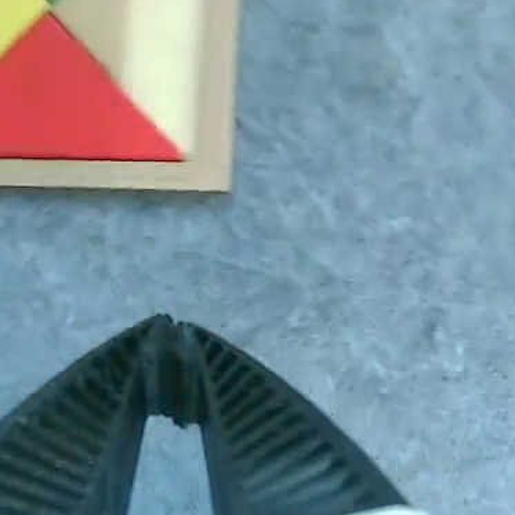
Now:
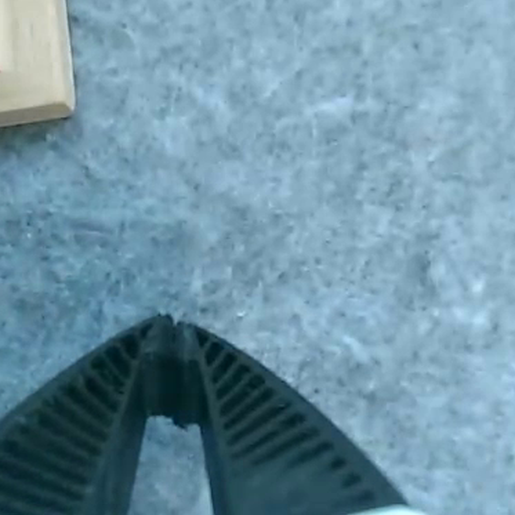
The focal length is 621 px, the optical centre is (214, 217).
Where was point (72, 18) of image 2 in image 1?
[238, 123]
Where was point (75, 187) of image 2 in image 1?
[221, 240]
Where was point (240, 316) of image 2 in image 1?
[314, 338]
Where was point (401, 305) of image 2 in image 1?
[413, 347]
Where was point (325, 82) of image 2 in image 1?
[398, 204]
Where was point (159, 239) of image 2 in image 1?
[271, 284]
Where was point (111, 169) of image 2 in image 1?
[247, 232]
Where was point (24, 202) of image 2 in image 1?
[187, 243]
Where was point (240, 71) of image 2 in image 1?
[346, 185]
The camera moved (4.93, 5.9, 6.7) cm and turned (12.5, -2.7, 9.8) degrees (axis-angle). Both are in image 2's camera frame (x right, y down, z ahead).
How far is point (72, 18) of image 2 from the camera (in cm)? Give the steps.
In image 1: (238, 123)
Lens distortion: small
Without the rotation = (238, 123) rotated by (-12.5, 2.7, -9.8) degrees = (262, 253)
Shift in y = 253 - 18 = 235 px
Pixels from centre = 253 - 217 = 36 px
Depth = (focal length * move down - pixels from centre * move ahead) / shift = (621 * 5.9 - 36 * 6.7) / 235 = (3663.9 - 241.2) / 235 = 3422.7 / 235 = 14.6 cm
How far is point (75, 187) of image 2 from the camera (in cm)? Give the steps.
In image 1: (221, 240)
Lens distortion: small
Without the rotation = (221, 240) rotated by (-12.5, 2.7, -9.8) degrees = (267, 374)
Shift in x = 267 - 75 = 192 px
Pixels from centre = 267 - 214 = 53 px
Depth = (focal length * move right - pixels from centre * move ahead) / shift = (621 * 4.93 - 53 * 6.7) / 192 = (3061.53 - 355.1) / 192 = 2706.43 / 192 = 14.1 cm
